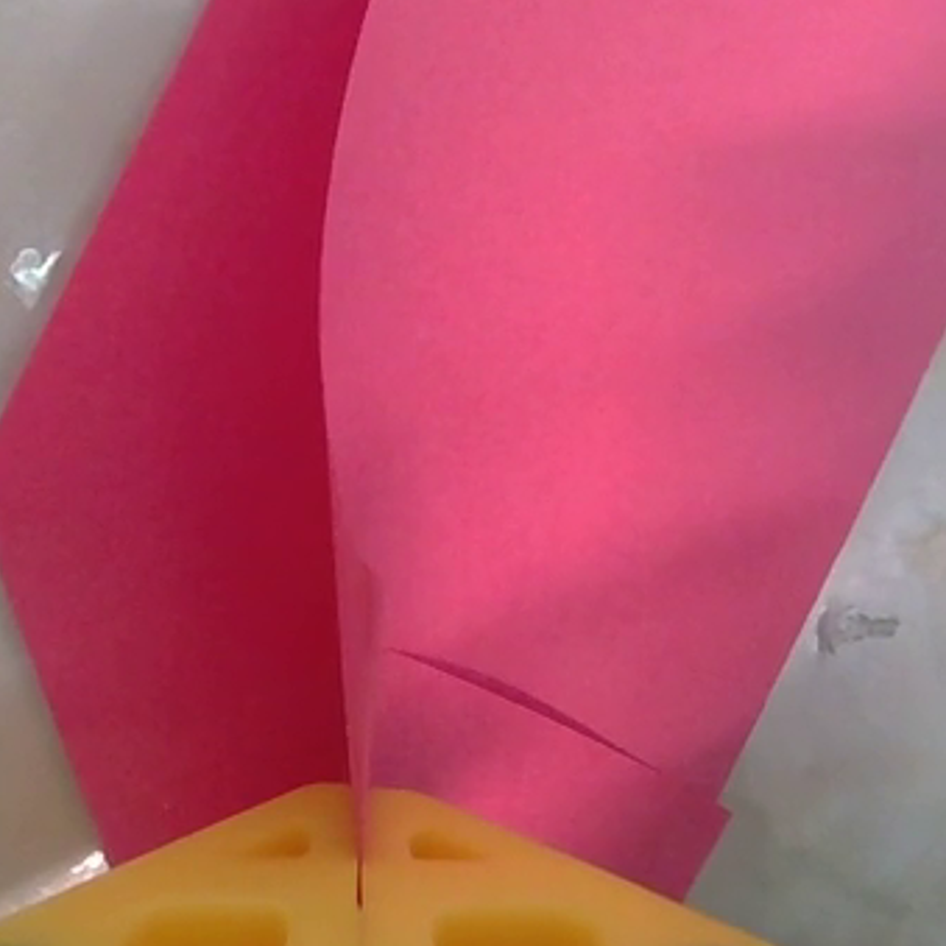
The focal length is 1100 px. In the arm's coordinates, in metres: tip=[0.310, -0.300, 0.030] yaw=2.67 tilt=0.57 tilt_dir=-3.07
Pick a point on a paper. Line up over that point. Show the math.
Paper: pixel (598, 168)
Going straight down, the gripper lands at: (293, 779)
Offset right in the picture ≈ 0.033 m
Offset up in the picture ≈ 0.058 m
Picture right, in the arm's axes = (cos(yaw), sin(yaw)) = (cos(2.67), sin(2.67)) = (-0.891, 0.454)
Picture up, in the arm's axes = (-sin(yaw), cos(yaw)) = (-0.454, -0.891)
Move = offset right × picture right + offset up × picture up = 0.033 × (-0.891, 0.454) + 0.058 × (-0.454, -0.891) = (-0.056, -0.037) m
Target = tip + move = (0.310, -0.300) + (-0.056, -0.037) = (0.254, -0.337) m
Distance to move = √((-0.056)² + (-0.037)²) = 0.067 m
Lined up already (within 0.02 m)? 0.067 ≥ 0.02, so no
